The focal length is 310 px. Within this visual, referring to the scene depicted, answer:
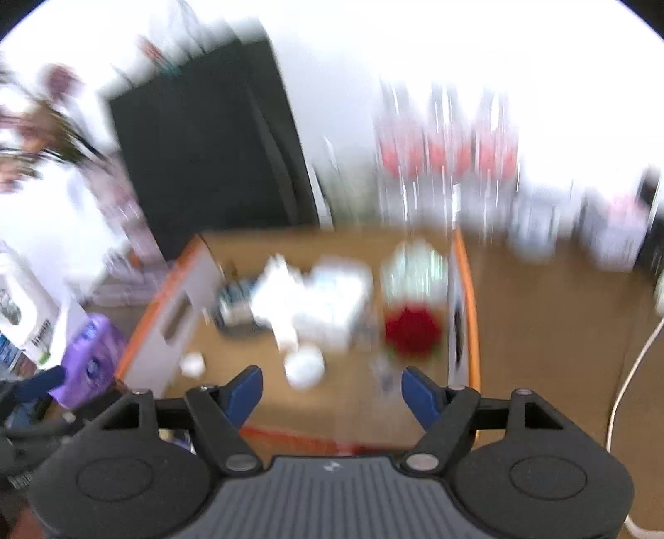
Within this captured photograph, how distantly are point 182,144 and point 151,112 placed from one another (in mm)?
96

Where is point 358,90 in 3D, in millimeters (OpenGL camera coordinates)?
(42, 366, -455)

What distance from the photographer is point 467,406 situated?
8.0 cm

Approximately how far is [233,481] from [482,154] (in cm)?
56.6

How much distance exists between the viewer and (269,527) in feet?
0.125

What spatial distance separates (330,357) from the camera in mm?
310

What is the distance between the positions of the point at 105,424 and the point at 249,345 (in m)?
0.275

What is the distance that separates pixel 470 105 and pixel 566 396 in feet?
1.515

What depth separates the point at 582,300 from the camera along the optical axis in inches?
12.00

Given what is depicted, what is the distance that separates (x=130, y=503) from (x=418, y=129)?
595mm

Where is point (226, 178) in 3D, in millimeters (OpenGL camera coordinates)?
(-194, 213, -501)

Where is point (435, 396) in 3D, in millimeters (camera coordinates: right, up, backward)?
(34, -34, -98)

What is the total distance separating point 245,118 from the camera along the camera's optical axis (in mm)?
422

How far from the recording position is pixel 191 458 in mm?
53

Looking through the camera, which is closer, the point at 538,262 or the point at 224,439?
the point at 224,439

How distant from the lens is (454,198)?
0.411 meters

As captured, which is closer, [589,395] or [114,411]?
[114,411]

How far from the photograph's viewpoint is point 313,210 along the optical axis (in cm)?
52.7

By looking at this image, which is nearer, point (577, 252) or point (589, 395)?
point (589, 395)

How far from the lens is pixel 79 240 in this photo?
0.869 metres

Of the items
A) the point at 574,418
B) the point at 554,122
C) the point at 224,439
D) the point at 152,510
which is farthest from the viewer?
the point at 554,122

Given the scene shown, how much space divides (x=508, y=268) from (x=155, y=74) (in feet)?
2.112

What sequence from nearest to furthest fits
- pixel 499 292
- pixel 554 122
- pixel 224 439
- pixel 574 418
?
pixel 224 439
pixel 574 418
pixel 499 292
pixel 554 122
